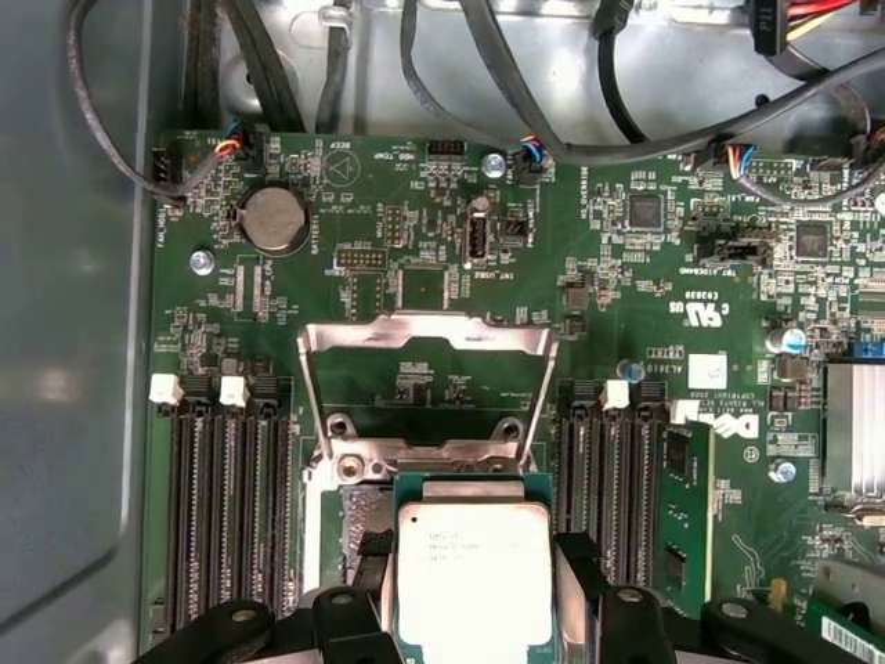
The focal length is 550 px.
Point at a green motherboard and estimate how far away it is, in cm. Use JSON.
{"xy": [671, 284], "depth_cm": 18.3}
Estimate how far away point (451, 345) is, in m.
0.184
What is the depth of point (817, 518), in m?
0.183
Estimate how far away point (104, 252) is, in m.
0.156
